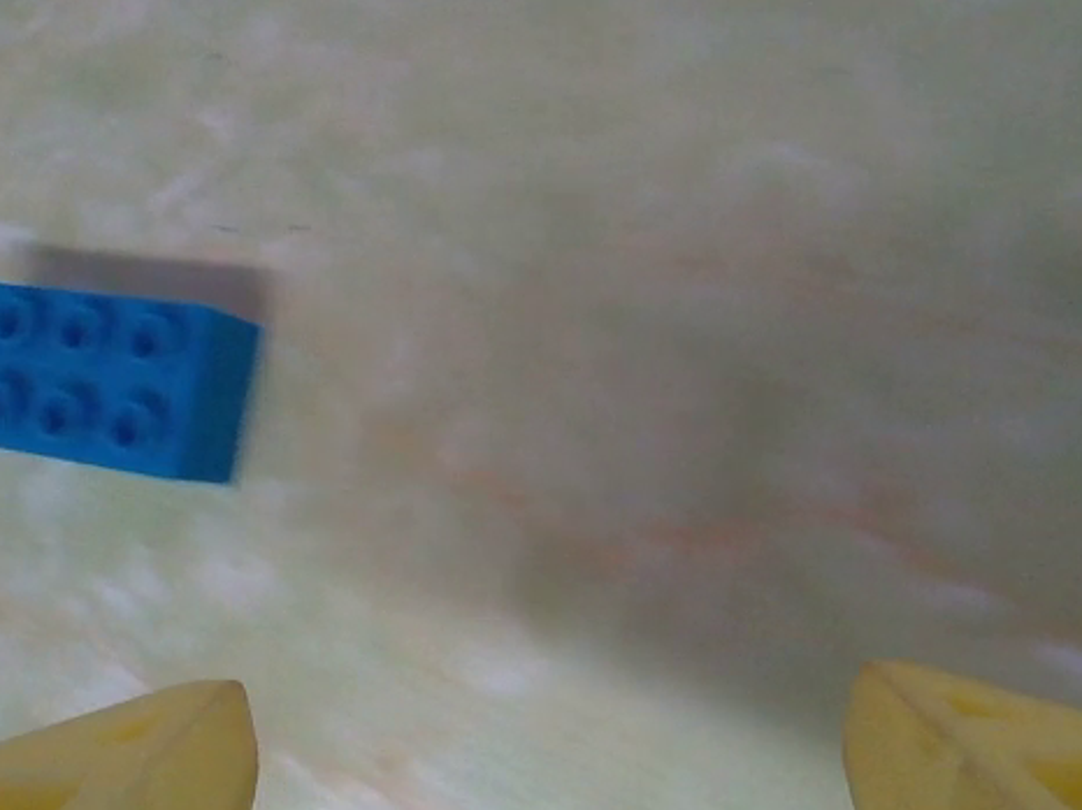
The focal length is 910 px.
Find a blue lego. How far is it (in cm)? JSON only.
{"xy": [103, 381], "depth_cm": 16.5}
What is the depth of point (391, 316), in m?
0.173
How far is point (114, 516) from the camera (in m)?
0.183
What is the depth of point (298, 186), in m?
0.184
